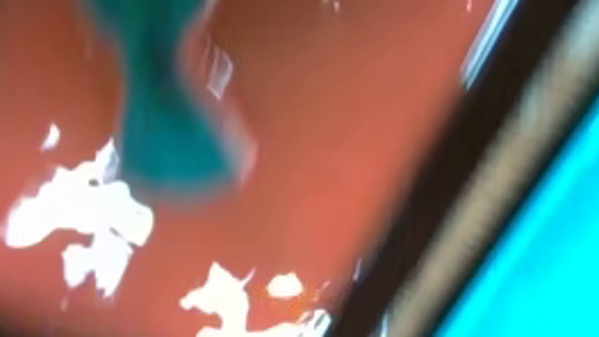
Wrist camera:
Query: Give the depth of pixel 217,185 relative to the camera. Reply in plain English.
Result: Its depth is about 29.6 cm.
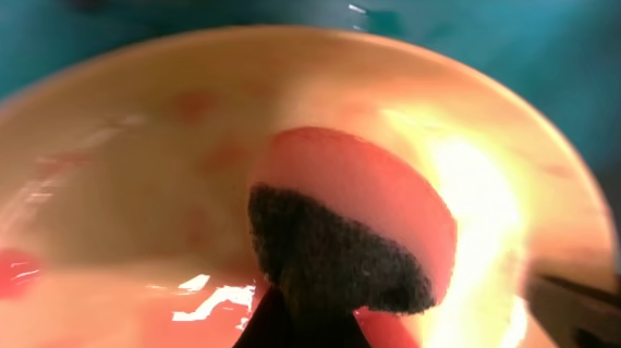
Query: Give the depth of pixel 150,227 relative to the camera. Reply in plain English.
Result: Its depth is about 8.5 cm.
